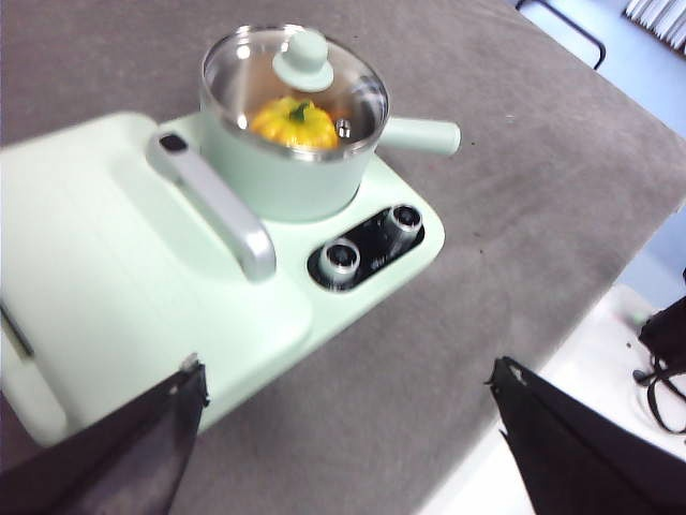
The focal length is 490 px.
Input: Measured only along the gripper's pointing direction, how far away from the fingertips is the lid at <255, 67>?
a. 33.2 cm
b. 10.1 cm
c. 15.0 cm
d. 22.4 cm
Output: a
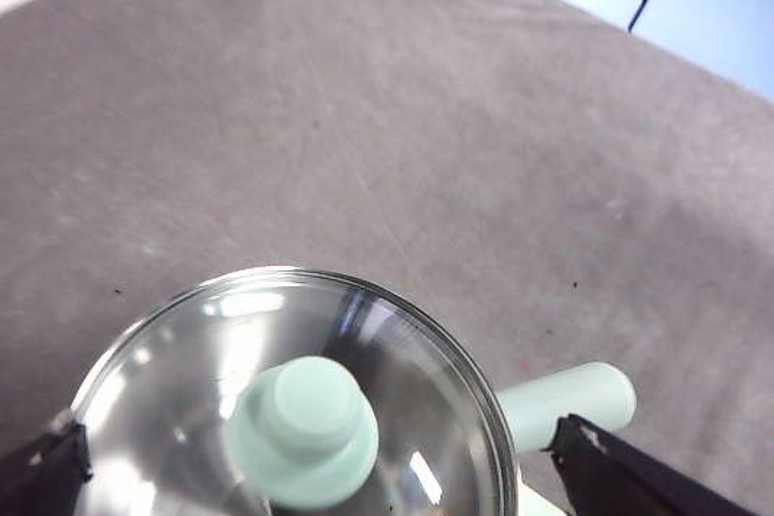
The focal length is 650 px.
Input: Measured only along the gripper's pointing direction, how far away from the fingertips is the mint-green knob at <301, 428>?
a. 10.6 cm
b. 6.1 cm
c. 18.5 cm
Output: b
